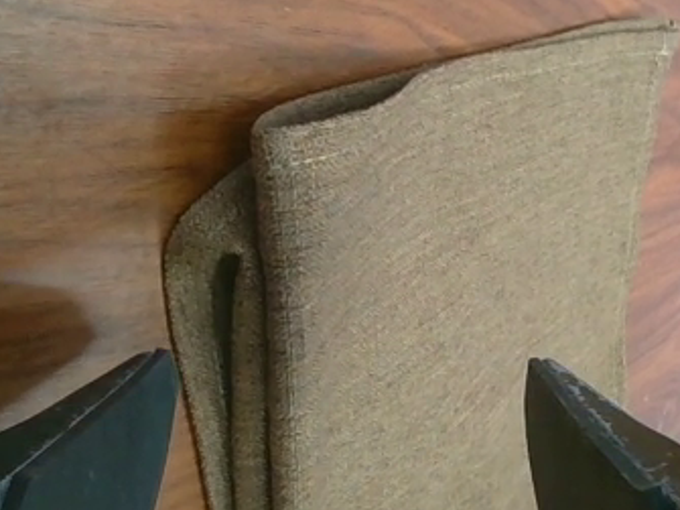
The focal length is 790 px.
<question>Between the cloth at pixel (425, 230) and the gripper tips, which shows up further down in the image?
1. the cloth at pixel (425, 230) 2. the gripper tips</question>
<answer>2</answer>
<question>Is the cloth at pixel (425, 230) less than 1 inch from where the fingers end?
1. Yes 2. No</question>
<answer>2</answer>
